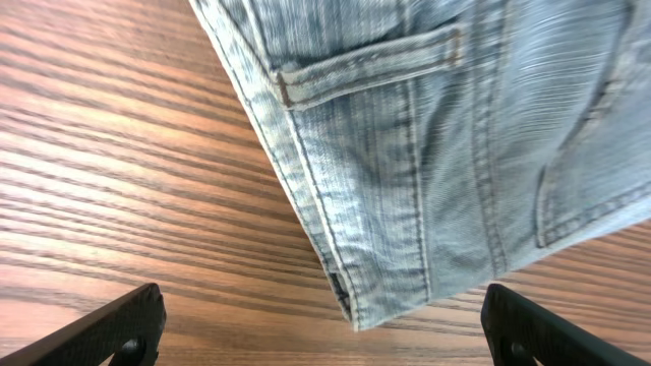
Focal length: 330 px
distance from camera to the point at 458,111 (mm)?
About 154mm.
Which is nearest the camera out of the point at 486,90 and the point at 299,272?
The nearer one is the point at 486,90.
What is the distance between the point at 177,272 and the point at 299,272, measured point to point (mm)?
Around 62mm, point to point.
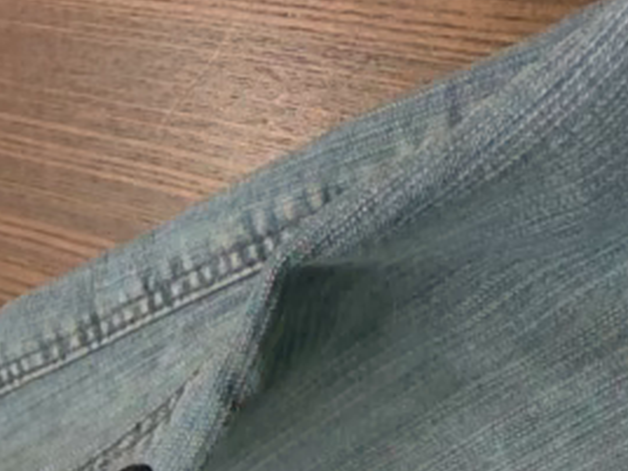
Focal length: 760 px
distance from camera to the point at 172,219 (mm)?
About 180mm.
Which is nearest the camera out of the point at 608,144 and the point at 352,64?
The nearer one is the point at 608,144.
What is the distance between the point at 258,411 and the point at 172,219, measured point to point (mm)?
Around 47mm, point to point.
